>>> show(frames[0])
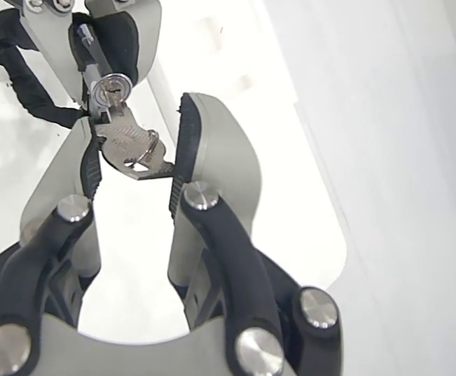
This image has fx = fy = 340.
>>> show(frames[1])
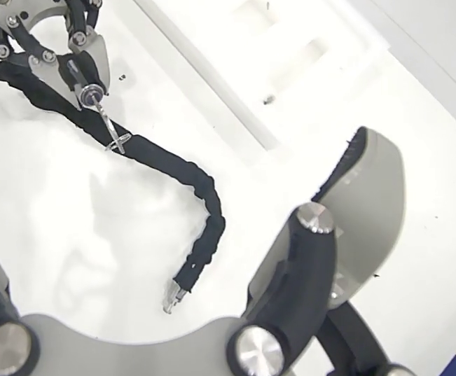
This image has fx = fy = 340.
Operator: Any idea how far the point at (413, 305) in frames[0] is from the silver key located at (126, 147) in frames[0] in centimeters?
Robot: 226.3 cm
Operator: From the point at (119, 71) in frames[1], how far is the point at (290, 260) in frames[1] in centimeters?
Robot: 38.5 cm
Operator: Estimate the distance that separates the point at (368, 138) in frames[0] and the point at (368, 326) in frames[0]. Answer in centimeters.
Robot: 88.0 cm
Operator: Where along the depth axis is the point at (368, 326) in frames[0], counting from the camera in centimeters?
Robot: 185.1 cm
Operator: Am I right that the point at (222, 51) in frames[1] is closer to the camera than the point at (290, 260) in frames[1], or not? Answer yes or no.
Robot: No
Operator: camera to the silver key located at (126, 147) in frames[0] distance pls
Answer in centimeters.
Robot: 13.4 cm
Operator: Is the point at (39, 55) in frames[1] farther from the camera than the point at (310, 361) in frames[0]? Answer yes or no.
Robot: Yes
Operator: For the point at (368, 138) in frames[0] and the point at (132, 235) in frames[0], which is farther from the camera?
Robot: The point at (368, 138) in frames[0]
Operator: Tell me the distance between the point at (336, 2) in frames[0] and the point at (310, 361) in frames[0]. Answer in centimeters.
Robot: 181.2 cm
